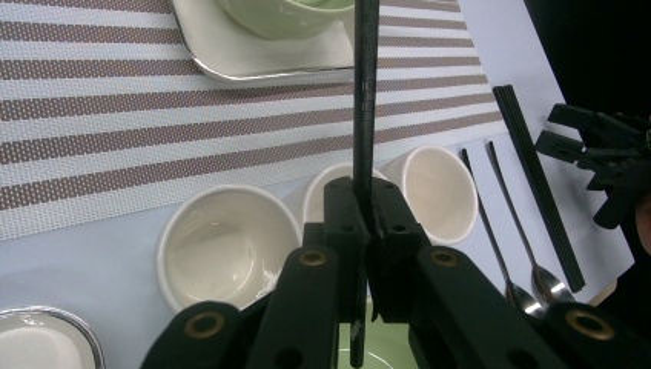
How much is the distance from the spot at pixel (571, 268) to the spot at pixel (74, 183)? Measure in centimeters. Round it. 45 centimeters.
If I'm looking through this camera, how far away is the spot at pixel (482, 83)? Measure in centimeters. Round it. 37 centimeters.
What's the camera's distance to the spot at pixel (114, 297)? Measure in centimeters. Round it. 17 centimeters.
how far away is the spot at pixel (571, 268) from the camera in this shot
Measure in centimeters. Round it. 36 centimeters.
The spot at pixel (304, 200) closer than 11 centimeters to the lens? No.
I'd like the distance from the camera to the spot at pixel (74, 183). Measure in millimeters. 175 millimeters.
